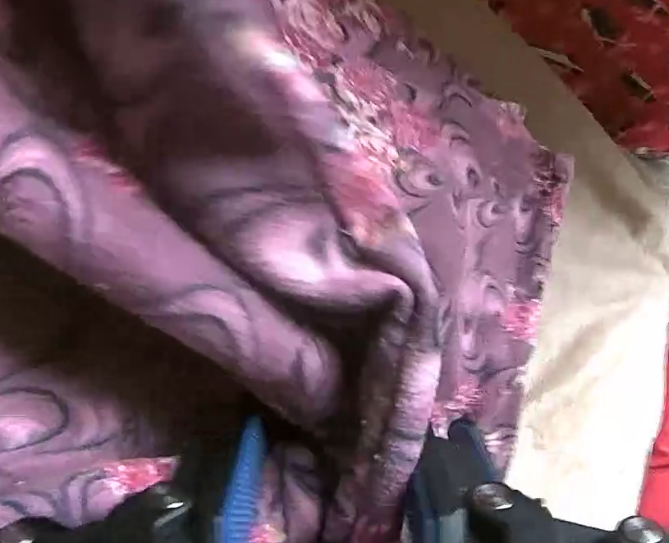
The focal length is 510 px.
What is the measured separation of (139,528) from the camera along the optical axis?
0.072 meters

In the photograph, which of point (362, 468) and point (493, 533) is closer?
point (493, 533)

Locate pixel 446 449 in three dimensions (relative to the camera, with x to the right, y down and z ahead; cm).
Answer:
(2.4, 3.8, 10.3)

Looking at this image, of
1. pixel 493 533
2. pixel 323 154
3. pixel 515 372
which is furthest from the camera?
pixel 515 372

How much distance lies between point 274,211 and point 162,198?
2.5cm

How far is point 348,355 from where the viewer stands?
10.8 centimetres

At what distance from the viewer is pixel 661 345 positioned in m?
0.303

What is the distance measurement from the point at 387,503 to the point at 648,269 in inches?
11.50

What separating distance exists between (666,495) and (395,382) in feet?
1.838

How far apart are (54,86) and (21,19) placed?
23 mm

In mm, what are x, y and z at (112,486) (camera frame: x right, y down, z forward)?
(-50, 48, 98)

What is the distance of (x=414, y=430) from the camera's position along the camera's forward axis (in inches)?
3.90

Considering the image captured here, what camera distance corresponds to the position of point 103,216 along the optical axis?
0.090m

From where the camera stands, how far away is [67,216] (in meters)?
0.087

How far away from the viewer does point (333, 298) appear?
0.101 m

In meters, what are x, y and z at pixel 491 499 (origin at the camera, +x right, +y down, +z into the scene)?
(0.028, 0.041, 0.082)

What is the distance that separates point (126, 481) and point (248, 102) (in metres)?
0.086

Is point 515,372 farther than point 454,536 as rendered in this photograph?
Yes

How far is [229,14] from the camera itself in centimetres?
9.1

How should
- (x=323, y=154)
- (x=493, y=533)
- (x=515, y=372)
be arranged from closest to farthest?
(x=493, y=533), (x=323, y=154), (x=515, y=372)

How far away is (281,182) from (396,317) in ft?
0.118

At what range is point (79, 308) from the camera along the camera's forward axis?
0.386 feet

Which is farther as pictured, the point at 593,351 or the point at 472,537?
the point at 593,351
